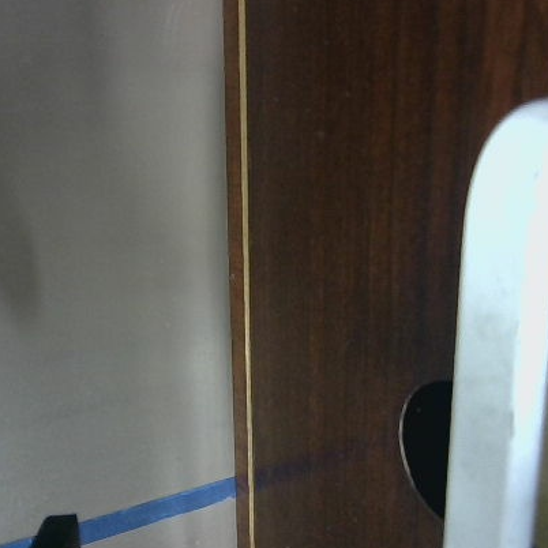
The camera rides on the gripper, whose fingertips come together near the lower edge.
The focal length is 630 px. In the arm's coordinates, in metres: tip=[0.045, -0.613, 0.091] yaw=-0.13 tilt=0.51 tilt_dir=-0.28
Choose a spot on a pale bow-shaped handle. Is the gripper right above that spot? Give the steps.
Pale bow-shaped handle: at (495, 379)
Going straight down, the gripper lands at: (133, 411)
Gap right in the image: about 0.004 m
Gap up in the image: about 0.054 m
Image right, in the arm's axes = (cos(yaw), sin(yaw)) = (cos(-0.13), sin(-0.13)) = (0.992, -0.130)
Image up, in the arm's axes = (-sin(yaw), cos(yaw)) = (0.130, 0.992)
Move = gap right * image right + gap up * image up = 0.004 * (0.992, -0.130) + 0.054 * (0.130, 0.992) = (0.011, 0.053) m
Goal = tip + move = (0.045, -0.613) + (0.011, 0.053) = (0.056, -0.560) m
Length of the move = sqrt(0.011^2 + 0.053^2) = 0.054 m
Lined up (within 0.02 m)? 0.054 >= 0.02, so no
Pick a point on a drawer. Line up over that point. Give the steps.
Drawer: at (366, 241)
Going straight down, the gripper lands at: (133, 411)
Gap right in the image: about 0.040 m
Gap up in the image: about 0.068 m
Image right, in the arm's axes = (cos(yaw), sin(yaw)) = (cos(-0.13), sin(-0.13)) = (0.992, -0.130)
Image up, in the arm's axes = (-sin(yaw), cos(yaw)) = (0.130, 0.992)
Move = gap right * image right + gap up * image up = 0.040 * (0.992, -0.130) + 0.068 * (0.130, 0.992) = (0.049, 0.062) m
Goal = tip + move = (0.045, -0.613) + (0.049, 0.062) = (0.094, -0.551) m
Length of the move = sqrt(0.049^2 + 0.062^2) = 0.079 m
Already lined up (within 0.02 m)? 0.079 >= 0.02, so no
